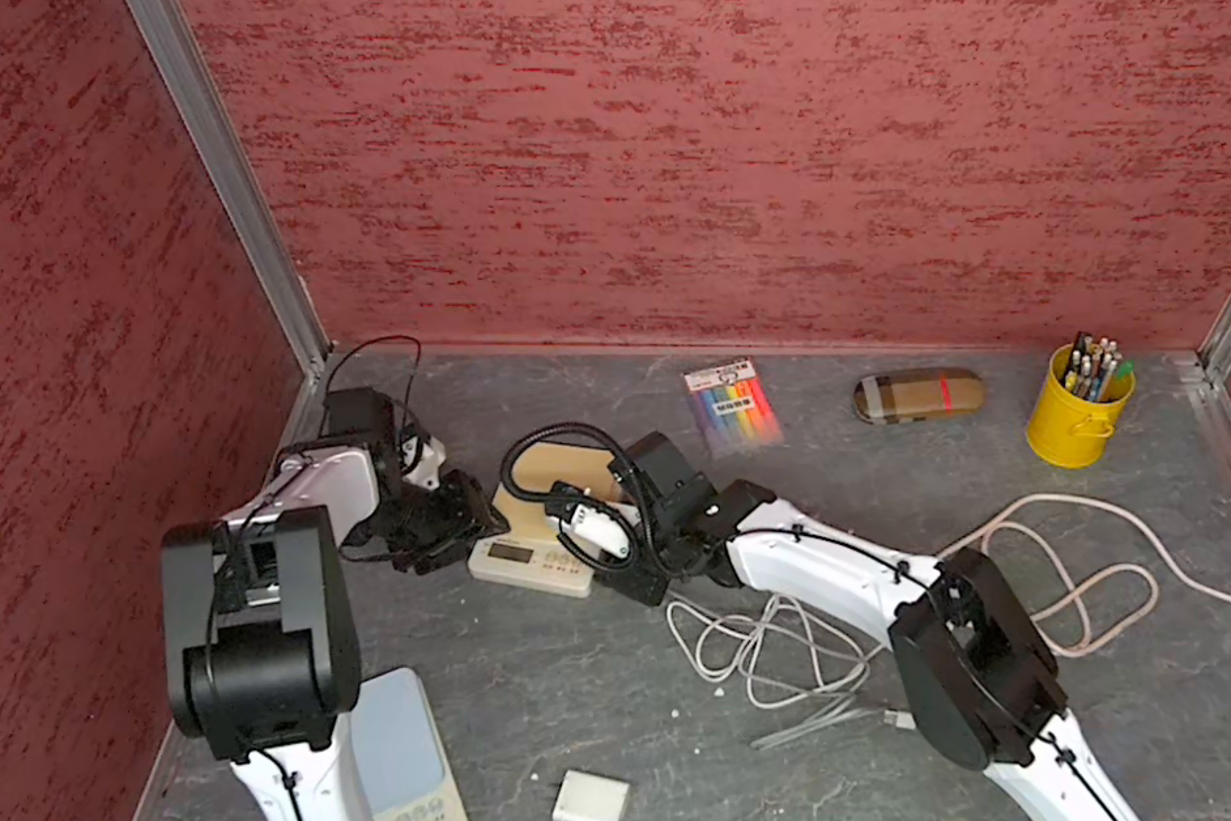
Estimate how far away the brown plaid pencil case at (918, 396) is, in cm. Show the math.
Opposite edges: (852, 396), (984, 396)
Real size ≈ 16.5 cm
Size in pixels = 984 − 852 = 132 px
Focal length ≈ 950 px
Distance = focal length × real size / size in pixels = 950 × 16.5 / 132 = 118.8 cm
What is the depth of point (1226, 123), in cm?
101.4
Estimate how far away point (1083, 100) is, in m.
0.986
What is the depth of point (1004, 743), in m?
0.630
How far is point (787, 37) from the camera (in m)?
0.929
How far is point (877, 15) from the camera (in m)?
0.911
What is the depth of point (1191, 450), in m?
1.146
